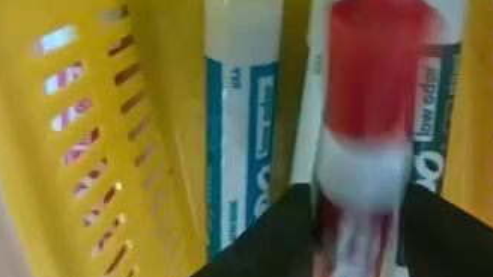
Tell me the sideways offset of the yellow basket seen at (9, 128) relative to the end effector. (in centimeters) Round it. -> Should be 6 cm left.
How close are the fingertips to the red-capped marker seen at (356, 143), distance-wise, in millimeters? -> I'd put it at 28 mm.
